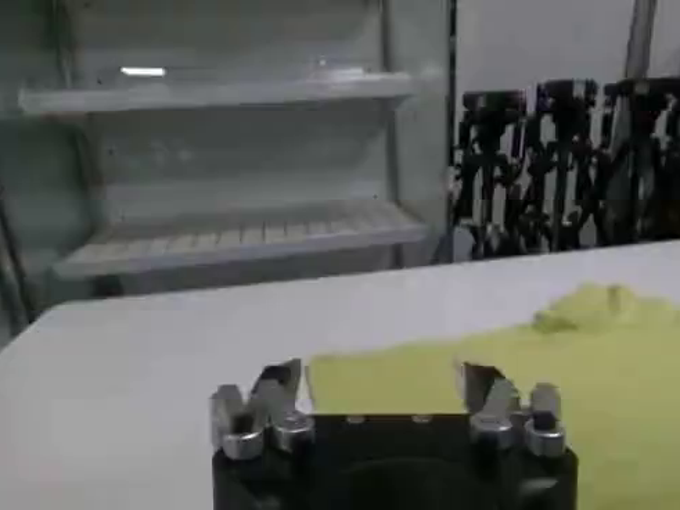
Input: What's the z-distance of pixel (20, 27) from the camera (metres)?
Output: 1.068 metres.
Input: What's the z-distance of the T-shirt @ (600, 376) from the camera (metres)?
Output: 0.409 metres.
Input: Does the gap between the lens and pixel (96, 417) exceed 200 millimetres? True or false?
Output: True.
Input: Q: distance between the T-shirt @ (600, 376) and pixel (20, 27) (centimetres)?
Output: 133.5 centimetres.
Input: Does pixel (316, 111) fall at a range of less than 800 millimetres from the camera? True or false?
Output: False.
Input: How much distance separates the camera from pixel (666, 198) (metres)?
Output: 1.381 metres.
